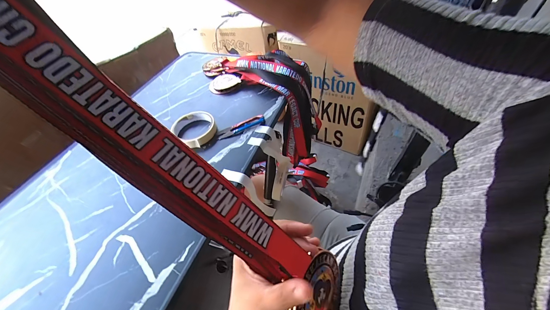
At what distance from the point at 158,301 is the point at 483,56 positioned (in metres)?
0.401

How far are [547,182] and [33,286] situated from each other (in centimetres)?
54.9

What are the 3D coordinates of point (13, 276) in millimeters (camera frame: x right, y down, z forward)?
(-373, 172, 337)

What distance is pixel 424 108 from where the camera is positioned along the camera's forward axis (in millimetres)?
206

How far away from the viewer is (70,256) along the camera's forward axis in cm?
34.6

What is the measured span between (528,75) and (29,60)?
0.288 m

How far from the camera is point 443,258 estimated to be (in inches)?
6.45

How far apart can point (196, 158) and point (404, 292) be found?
0.186 m

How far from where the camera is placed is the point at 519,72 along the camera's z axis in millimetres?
151

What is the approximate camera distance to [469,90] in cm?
17.2

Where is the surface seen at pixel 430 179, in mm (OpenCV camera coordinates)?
(137, 22, 207)

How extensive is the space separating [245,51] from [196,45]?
1.361 feet

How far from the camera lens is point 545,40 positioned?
0.483 feet

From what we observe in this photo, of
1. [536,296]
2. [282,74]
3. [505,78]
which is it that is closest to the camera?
[536,296]

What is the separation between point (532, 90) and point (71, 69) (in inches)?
10.76

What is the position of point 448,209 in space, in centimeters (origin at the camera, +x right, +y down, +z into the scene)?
(12.7, 4.0, 17.3)

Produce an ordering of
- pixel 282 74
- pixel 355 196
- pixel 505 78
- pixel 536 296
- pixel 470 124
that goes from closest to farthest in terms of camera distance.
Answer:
pixel 536 296, pixel 505 78, pixel 470 124, pixel 282 74, pixel 355 196

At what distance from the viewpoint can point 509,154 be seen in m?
0.154

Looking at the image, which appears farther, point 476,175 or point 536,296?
point 476,175

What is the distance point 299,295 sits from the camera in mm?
173

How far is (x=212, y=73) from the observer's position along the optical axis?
641mm

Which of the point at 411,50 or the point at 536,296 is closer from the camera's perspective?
the point at 536,296

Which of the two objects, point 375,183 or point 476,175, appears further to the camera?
point 375,183
